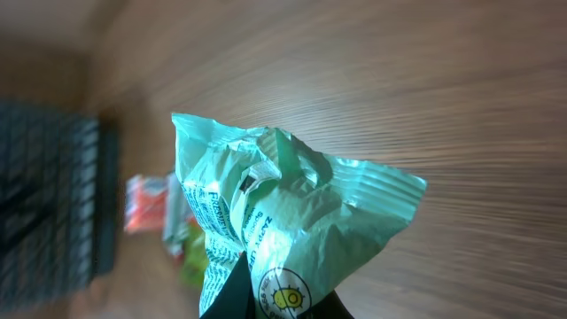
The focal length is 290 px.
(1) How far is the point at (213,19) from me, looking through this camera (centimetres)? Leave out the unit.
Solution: 37.4
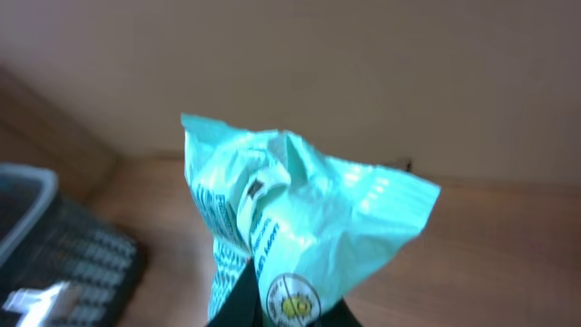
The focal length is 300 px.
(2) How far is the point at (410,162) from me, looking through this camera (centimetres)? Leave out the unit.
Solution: 51.2
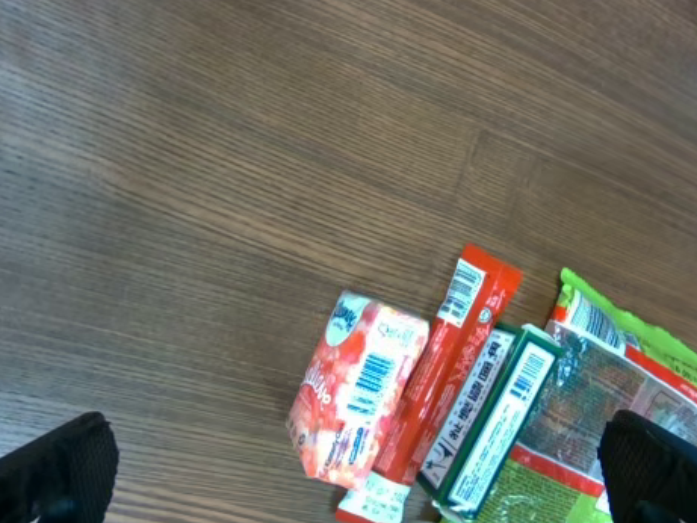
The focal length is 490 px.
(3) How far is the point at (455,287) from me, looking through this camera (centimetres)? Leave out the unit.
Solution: 25.0
